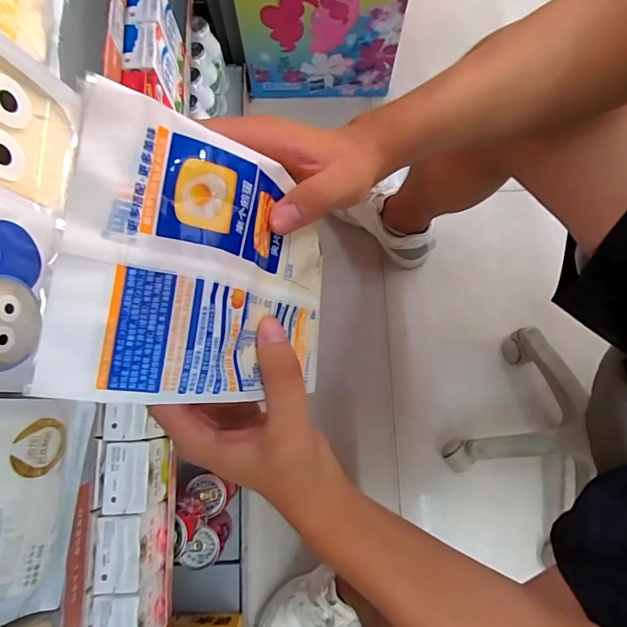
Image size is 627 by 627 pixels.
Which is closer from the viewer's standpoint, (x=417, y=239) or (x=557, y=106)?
(x=557, y=106)

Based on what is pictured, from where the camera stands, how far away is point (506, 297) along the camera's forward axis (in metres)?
0.868

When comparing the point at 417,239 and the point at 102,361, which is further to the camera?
the point at 417,239

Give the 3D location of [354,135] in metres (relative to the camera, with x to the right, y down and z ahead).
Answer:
(0.027, -0.119, 0.284)

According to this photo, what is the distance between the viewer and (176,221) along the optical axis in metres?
0.178

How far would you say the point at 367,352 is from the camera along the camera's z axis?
33.94 inches

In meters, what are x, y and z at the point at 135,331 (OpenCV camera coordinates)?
(-0.071, 0.007, 0.170)

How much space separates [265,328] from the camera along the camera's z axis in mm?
225

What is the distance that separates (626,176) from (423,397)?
55.3 centimetres

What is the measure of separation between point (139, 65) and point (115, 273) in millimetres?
443

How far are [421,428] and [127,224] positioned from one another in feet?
2.532

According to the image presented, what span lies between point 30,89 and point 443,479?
0.826m

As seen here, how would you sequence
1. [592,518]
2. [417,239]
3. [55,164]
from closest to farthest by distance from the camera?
[55,164] → [592,518] → [417,239]

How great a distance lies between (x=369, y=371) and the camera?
2.831 feet

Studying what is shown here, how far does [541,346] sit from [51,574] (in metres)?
0.776

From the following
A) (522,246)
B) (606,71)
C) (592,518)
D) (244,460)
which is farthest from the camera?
(522,246)

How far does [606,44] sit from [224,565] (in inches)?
30.04

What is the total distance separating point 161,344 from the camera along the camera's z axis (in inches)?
6.82

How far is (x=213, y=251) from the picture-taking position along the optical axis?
7.20 inches

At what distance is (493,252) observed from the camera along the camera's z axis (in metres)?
0.870

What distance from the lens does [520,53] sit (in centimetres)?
28.9

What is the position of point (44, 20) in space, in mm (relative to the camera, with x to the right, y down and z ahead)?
(-228, -248, 361)

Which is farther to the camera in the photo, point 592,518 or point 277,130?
point 592,518
